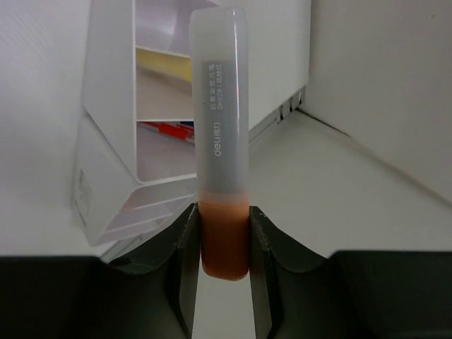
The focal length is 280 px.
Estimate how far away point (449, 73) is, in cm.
34.7
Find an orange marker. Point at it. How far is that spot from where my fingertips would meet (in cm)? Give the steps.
Where the fingertips would meet: at (223, 207), depth ≈ 14.9 cm
Orange marker: at (219, 28), depth ≈ 10.1 cm
Forward = object depth − fingertip depth = 10.1 − 14.9 = -4.8 cm
Right of the fingertips ≈ -0.2 cm
Down from the fingertips ≈ -7.2 cm
Distance = √(forward² + right² + down²) = √((-4.8)² + (-0.2)² + (-7.2)²) = 8.7 cm
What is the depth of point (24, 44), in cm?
23.6
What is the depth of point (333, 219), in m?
0.520
